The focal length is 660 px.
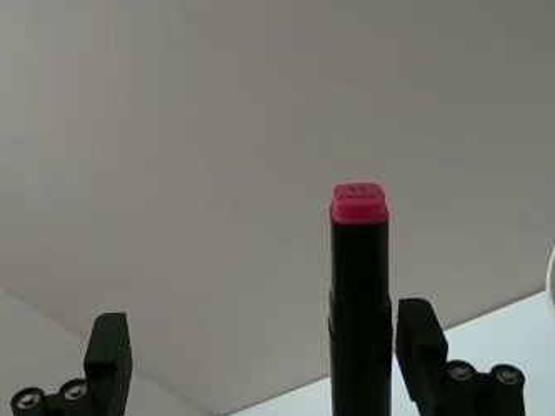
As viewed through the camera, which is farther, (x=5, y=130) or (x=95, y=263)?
(x=95, y=263)

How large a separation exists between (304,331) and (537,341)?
0.804 feet

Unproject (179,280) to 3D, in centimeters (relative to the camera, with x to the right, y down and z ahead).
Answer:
(-9.8, 7.0, 65.7)

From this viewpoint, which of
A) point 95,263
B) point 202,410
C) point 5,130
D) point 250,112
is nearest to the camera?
point 250,112

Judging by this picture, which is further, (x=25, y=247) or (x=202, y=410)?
(x=202, y=410)

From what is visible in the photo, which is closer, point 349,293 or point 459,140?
point 349,293

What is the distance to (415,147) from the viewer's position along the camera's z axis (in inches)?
16.50

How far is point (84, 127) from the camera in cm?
51.6

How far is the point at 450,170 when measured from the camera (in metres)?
0.424

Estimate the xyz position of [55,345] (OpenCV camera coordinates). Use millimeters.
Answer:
(-269, 165, 805)

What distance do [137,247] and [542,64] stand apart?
41.6 cm

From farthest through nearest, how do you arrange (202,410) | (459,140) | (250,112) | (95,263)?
(202,410) → (95,263) → (250,112) → (459,140)

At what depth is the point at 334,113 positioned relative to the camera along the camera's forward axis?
420 millimetres

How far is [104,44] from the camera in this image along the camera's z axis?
1.434 ft

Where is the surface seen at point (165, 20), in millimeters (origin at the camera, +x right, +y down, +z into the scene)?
(-71, -119, 404)

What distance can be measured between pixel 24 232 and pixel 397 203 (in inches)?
16.71

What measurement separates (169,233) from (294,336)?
0.554 ft

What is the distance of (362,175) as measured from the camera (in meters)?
0.455

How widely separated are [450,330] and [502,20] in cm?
28.8

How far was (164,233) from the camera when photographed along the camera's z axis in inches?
23.52

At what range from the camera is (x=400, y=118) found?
15.91 inches

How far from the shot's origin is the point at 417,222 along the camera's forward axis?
1.555ft

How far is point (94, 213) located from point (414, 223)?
11.91 inches
